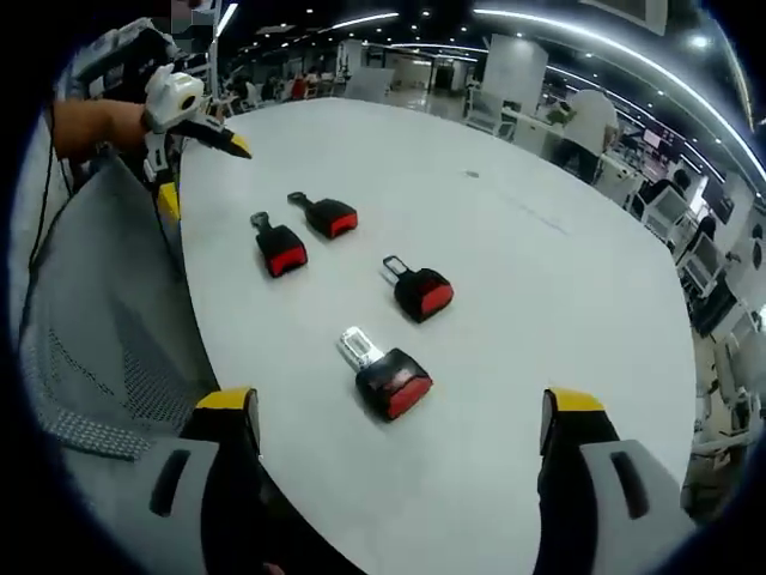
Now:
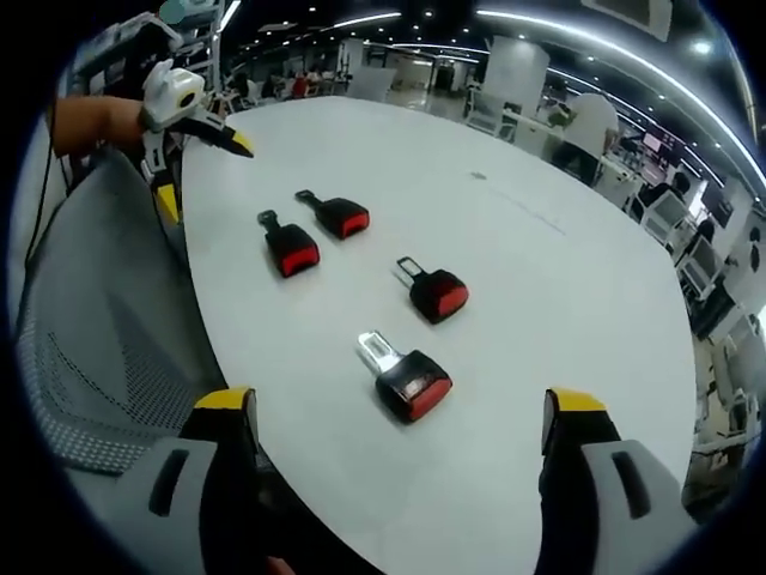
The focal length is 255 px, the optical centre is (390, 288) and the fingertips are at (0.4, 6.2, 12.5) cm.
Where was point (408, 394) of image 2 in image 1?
[387, 392]
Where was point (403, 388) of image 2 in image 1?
[383, 386]
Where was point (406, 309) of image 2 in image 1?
[390, 307]
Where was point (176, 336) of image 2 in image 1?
[172, 334]
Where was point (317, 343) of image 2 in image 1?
[302, 342]
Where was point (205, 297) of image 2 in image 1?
[199, 298]
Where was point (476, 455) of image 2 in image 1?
[459, 454]
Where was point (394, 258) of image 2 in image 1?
[380, 257]
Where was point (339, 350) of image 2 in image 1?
[323, 347]
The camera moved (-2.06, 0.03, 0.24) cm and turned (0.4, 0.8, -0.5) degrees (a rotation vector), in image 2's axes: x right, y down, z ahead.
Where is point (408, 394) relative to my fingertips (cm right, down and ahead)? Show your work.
In image 1: (387, 392)
Lens distortion: too large to triangulate
Depth by eye ≈ 18.8 cm
Right of the camera ≈ 1.5 cm
Down from the camera ≈ 8.4 cm
From the fingertips = (right, down, depth) − fingertips = (1.5, 8.4, 18.8) − (0.4, 6.2, 12.5) = (1.1, 2.2, 6.3) cm
Between the fingers? no
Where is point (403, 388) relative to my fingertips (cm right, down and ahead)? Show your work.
In image 1: (383, 386)
Lens distortion: too large to triangulate
Depth by eye ≈ 19.2 cm
Right of the camera ≈ 1.1 cm
Down from the camera ≈ 8.0 cm
From the fingertips = (right, down, depth) − fingertips = (1.1, 8.0, 19.2) − (0.4, 6.2, 12.5) = (0.7, 1.8, 6.7) cm
Between the fingers? no
